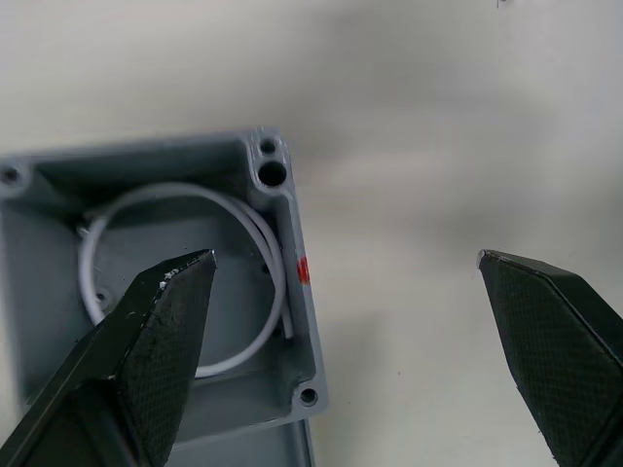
<question>Estimate the camera's range to pixel column 108, row 152.
Options: 9 cm | 17 cm</question>
<answer>9 cm</answer>
<question>Please report the distance between the lens and pixel column 81, row 386.
Options: 5 cm | 3 cm</question>
<answer>5 cm</answer>
<question>What depth would a depth sensor at the camera report for pixel column 245, row 403?
Options: 3 cm | 1 cm | 11 cm | 5 cm</question>
<answer>11 cm</answer>
